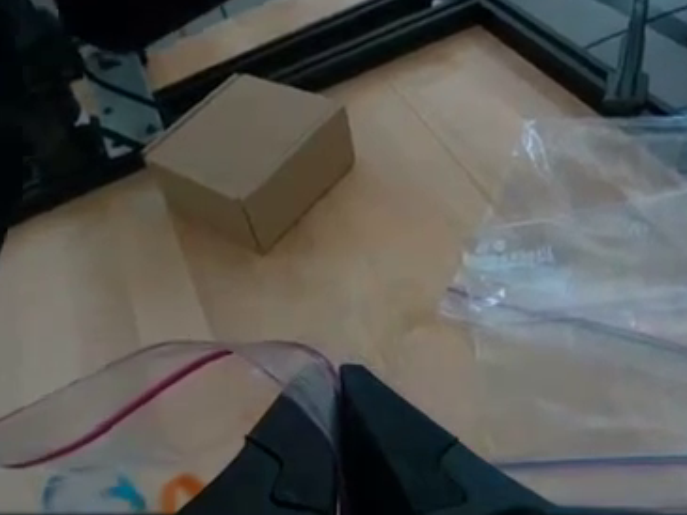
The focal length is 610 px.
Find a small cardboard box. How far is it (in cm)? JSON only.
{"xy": [253, 155], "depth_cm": 40.2}
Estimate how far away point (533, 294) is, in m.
0.34
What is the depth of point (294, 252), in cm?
41.0
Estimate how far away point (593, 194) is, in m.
0.36
